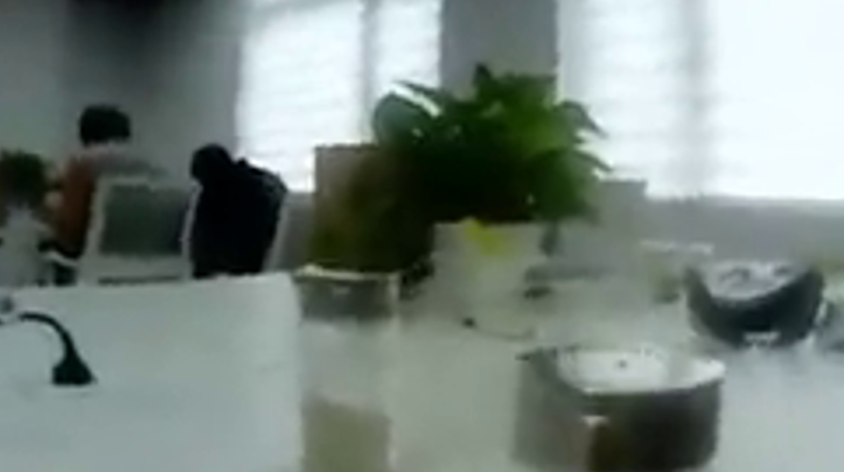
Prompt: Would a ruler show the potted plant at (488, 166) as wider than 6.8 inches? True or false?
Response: True.

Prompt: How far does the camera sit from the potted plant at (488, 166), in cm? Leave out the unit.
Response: 106.2

